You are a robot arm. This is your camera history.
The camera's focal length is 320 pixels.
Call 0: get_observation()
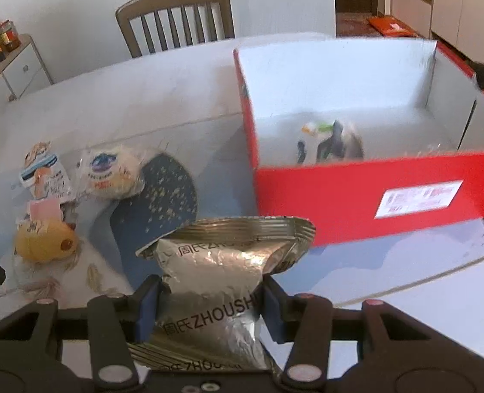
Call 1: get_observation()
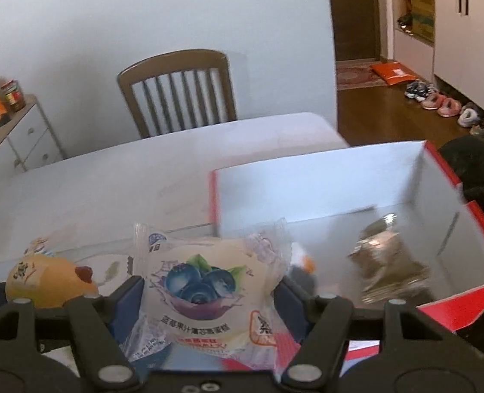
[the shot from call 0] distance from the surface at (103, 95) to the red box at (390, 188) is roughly 52.1 centimeters
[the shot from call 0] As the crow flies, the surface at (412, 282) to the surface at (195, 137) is 31.1 centimeters.
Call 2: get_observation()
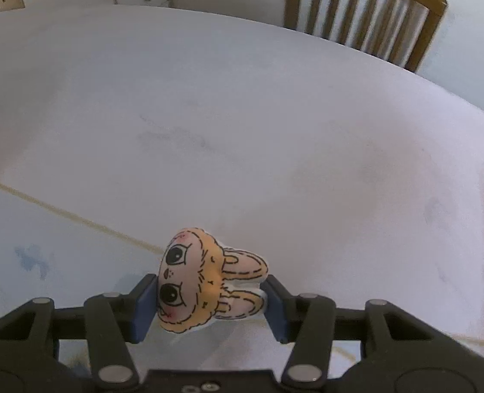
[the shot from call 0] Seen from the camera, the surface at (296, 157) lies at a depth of 36.3 centimeters.
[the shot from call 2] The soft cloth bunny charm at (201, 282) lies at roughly 12.4 centimeters from the camera.
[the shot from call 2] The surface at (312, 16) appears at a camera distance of 86.8 centimeters.
